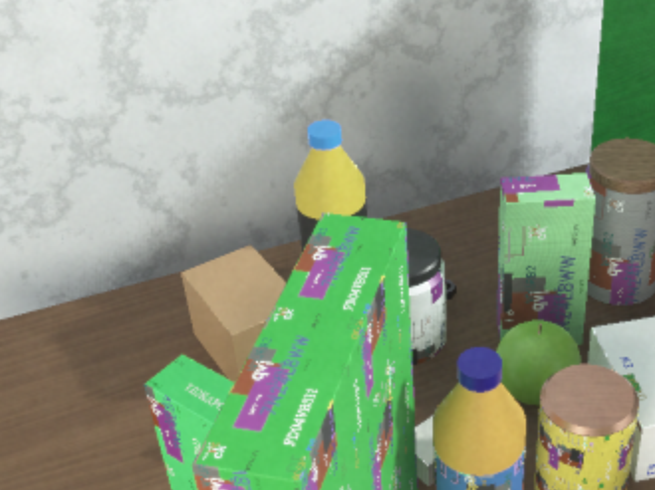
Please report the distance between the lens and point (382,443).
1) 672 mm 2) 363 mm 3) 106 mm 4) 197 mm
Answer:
1) 672 mm
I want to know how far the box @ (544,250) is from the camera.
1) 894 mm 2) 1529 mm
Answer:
1) 894 mm
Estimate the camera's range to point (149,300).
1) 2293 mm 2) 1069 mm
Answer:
2) 1069 mm
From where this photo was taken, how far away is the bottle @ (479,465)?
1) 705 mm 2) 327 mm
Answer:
1) 705 mm
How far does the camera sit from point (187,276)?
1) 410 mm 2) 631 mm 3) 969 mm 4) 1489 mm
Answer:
3) 969 mm
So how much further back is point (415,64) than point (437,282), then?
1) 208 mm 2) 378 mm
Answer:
2) 378 mm
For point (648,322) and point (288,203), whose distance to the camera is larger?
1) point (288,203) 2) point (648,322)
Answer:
1) point (288,203)
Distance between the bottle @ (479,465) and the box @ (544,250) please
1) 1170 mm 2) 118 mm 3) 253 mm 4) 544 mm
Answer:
3) 253 mm
